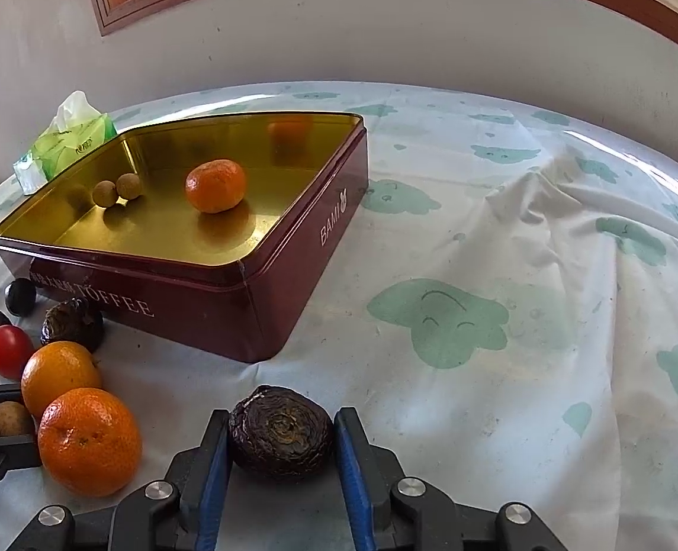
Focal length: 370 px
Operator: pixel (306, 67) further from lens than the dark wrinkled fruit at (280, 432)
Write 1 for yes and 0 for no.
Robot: 1
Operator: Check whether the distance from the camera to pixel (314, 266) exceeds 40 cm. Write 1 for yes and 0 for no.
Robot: 0
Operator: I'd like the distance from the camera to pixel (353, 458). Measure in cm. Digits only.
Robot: 8.5
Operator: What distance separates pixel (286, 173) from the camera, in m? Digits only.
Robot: 0.280
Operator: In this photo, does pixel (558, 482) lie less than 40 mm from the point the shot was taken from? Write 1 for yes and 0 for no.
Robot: 0
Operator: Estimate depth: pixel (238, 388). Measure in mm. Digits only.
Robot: 137
